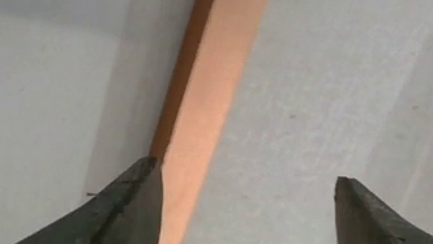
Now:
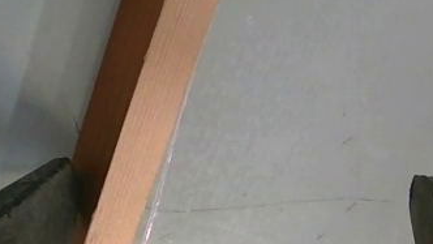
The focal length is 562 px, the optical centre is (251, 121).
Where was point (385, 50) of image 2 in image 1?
out of view
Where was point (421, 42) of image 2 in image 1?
out of view
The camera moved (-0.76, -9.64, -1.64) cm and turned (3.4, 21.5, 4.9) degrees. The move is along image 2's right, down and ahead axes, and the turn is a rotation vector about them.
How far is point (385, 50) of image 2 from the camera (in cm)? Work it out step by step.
Match in image 1: out of view, so can't triangulate
Depth by eye ≈ 21.8 cm
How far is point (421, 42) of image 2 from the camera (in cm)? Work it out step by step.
Match in image 1: out of view, so can't triangulate
Depth by eye ≈ 23.1 cm
